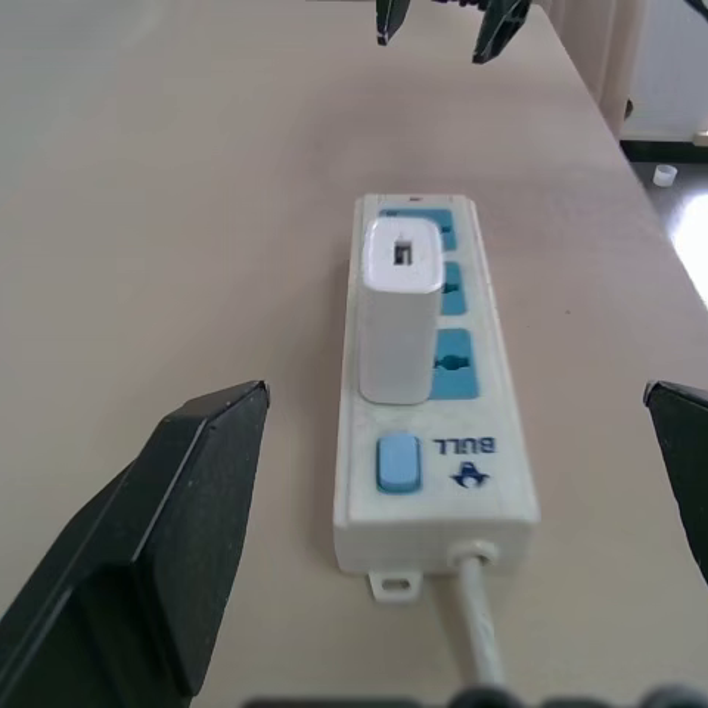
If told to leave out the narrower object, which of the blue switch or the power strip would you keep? the power strip
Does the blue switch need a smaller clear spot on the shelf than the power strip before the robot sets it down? yes
